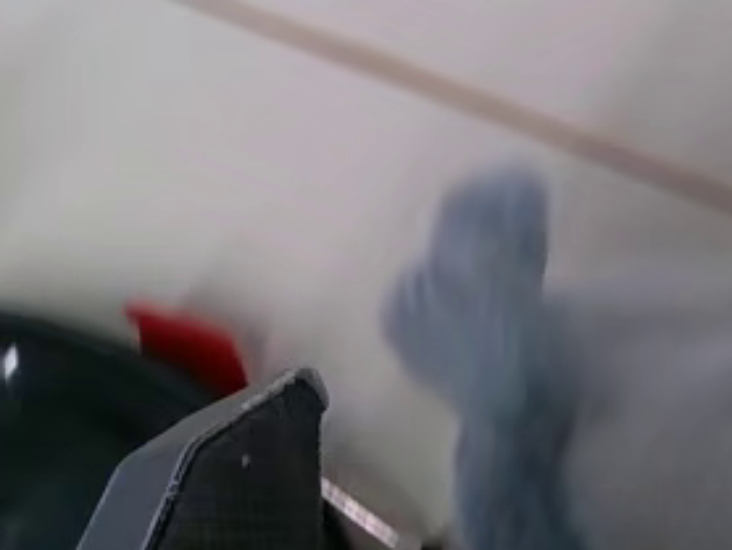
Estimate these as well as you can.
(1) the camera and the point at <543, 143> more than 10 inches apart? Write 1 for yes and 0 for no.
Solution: 0
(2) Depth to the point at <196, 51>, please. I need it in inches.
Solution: about 9.5 inches
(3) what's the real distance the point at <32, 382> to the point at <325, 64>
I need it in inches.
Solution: about 3.6 inches
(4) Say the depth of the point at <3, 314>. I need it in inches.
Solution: about 8.7 inches
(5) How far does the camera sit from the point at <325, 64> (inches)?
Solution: about 9.2 inches
